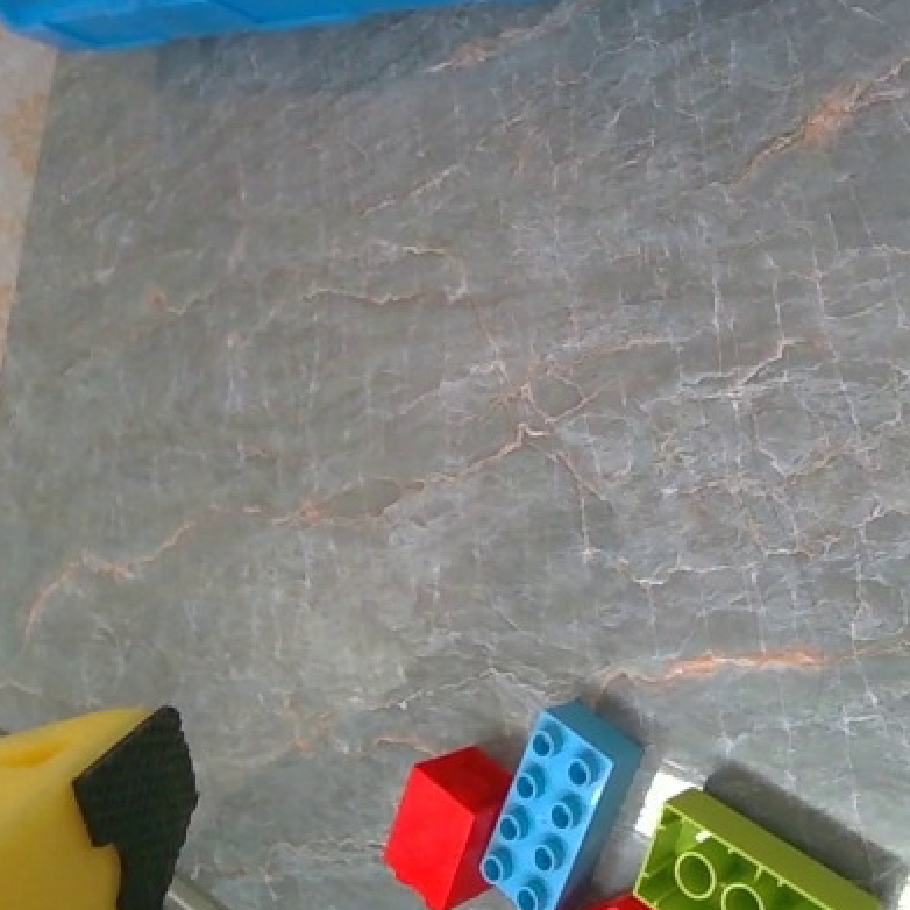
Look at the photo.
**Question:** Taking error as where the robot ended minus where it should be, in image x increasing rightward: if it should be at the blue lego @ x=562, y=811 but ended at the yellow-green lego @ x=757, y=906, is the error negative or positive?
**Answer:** positive

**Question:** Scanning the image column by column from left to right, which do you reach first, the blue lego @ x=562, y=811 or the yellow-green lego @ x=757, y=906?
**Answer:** the blue lego

